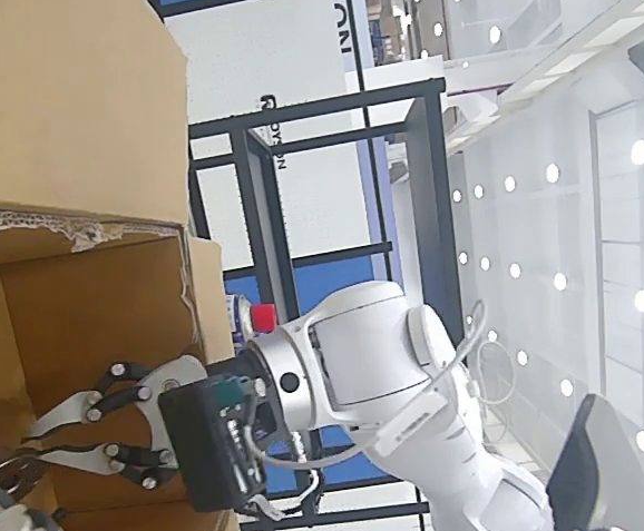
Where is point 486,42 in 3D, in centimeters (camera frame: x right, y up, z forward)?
(183.0, 244.6, 647.1)

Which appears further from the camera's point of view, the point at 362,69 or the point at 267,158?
the point at 362,69

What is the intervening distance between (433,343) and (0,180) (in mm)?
292

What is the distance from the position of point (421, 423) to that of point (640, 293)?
573.9 centimetres

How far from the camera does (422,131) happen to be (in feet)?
3.373

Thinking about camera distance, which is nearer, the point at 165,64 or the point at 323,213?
the point at 165,64

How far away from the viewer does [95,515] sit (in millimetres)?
413

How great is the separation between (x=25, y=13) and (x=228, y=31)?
10.361ft

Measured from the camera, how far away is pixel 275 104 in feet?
10.301

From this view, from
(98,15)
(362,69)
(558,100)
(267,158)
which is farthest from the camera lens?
(558,100)

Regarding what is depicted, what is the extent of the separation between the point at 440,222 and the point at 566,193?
5563 millimetres

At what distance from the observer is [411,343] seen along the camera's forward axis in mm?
393

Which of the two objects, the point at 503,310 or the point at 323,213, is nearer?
the point at 323,213

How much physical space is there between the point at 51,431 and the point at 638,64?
606.7cm

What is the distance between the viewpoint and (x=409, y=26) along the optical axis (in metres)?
6.732

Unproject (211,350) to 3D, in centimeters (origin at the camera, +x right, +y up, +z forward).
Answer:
(-9.5, -7.2, 45.4)

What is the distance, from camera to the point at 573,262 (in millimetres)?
5940

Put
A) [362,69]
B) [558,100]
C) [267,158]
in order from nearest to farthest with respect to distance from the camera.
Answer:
[267,158]
[362,69]
[558,100]

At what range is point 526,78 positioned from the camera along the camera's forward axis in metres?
5.724

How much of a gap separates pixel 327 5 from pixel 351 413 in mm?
3081

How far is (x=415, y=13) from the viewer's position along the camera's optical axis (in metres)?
6.753

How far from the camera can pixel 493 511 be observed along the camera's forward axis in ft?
1.409

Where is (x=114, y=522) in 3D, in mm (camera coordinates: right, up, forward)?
(-169, -205, 398)
